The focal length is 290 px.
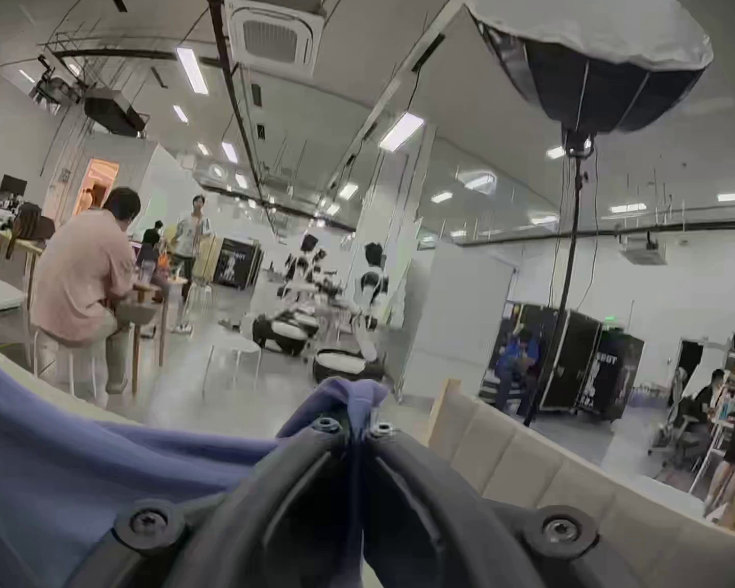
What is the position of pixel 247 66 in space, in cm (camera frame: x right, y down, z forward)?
(-252.6, -475.0, 450.0)

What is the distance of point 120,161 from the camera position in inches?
178.62

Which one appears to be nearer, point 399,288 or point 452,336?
point 452,336

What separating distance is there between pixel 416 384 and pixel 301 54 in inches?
145.63

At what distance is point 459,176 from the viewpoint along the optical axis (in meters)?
6.88

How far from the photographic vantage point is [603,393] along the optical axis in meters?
3.10

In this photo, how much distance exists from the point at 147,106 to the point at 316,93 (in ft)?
15.22

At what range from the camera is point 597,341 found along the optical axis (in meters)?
3.40

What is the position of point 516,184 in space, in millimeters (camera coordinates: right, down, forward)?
(4092, -2944, 6917)

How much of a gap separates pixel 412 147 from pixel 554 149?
3.15 m

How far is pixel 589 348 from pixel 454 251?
2647mm

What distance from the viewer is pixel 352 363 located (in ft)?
9.18

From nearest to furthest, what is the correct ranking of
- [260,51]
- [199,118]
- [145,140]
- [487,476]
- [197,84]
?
1. [487,476]
2. [260,51]
3. [197,84]
4. [145,140]
5. [199,118]

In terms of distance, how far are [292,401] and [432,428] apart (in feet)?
5.32

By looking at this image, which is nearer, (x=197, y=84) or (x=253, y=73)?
(x=197, y=84)

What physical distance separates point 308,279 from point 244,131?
13.564ft

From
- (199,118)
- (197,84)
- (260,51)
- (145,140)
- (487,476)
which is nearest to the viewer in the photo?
(487,476)

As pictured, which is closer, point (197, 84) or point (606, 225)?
point (197, 84)

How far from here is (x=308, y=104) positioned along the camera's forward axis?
5.72 metres

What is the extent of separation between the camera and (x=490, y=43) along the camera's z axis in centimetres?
59.0

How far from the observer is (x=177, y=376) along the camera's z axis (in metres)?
1.96

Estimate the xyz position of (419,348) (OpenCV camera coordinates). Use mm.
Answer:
(539, 563, 2955)

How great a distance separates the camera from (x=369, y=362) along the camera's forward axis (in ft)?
9.33
